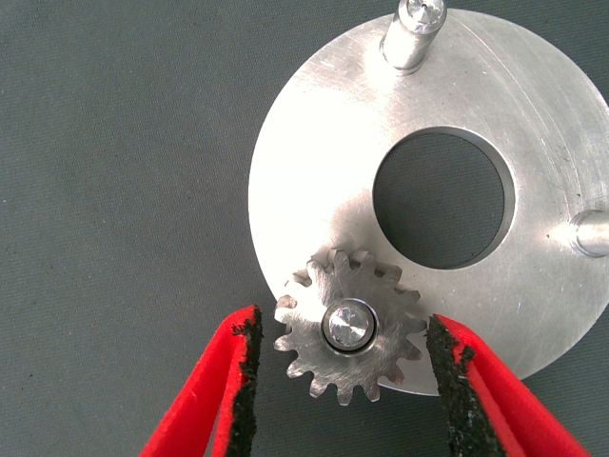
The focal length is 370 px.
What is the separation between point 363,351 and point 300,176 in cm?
6.4

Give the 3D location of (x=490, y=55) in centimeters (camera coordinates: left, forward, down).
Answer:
(-6.5, 13.2, -6.4)

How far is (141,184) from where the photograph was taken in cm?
13.5

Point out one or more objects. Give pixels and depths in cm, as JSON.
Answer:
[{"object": "pinned gear", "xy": [348, 327], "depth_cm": 9.3}]

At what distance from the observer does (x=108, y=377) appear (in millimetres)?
131

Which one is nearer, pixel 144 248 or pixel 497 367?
pixel 497 367

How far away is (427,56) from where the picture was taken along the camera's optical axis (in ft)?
0.43

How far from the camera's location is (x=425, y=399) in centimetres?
13.2

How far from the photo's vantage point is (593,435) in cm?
13.5

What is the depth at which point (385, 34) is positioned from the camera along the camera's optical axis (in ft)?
0.42

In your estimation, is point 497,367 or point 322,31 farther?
point 322,31

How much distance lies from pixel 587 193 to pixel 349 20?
0.11m

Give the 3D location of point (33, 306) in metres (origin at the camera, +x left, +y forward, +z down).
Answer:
(0.100, 0.132, 0.027)

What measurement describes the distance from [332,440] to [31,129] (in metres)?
0.16

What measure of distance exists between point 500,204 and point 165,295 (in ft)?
0.42

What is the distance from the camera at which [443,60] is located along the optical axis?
0.13 metres

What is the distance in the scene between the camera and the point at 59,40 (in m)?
0.14
